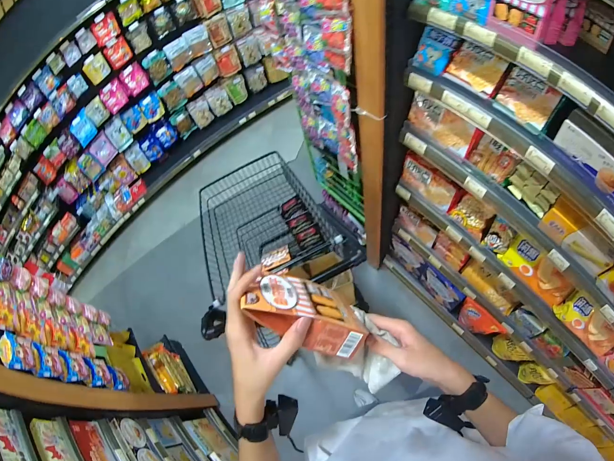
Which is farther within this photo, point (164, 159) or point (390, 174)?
point (164, 159)

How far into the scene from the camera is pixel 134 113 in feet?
5.97

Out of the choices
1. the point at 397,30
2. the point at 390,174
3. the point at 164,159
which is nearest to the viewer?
the point at 397,30

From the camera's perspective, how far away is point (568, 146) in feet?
1.21

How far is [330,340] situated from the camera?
1.062 ft

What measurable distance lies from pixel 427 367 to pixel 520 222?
0.54 m

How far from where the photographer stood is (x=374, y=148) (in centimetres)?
84.2

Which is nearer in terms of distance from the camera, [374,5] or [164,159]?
[374,5]

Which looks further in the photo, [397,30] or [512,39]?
[397,30]

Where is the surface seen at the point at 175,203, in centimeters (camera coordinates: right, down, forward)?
(-103.1, -21.6, 208.0)

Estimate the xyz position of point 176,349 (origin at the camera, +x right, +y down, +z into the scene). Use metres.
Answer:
(-0.853, 0.713, 1.586)

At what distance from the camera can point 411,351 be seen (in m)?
0.33

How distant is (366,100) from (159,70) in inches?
71.87

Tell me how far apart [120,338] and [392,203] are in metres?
1.39

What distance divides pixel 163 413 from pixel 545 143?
1.65 meters

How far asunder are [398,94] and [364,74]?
113 millimetres

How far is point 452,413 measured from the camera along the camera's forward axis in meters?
0.31

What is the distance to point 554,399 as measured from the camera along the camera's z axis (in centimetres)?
82.7

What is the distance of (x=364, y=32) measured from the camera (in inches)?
20.61

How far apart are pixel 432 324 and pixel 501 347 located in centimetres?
44.0

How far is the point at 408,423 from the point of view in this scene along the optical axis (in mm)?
413

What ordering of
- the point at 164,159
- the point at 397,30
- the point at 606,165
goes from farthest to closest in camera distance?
1. the point at 164,159
2. the point at 397,30
3. the point at 606,165

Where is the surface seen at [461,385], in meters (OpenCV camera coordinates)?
(0.198, 0.210, 0.307)
